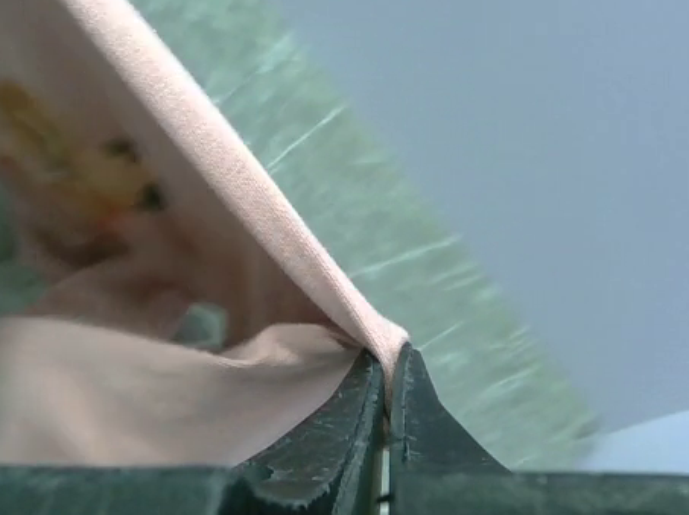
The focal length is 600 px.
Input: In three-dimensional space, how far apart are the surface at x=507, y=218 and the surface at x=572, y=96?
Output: 18.5 cm
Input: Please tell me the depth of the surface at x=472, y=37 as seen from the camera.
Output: 69.2 cm
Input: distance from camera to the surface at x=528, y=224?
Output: 75.8 cm
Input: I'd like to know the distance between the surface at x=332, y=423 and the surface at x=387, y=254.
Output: 65.5 cm
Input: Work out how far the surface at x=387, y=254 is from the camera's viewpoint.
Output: 74.5 cm
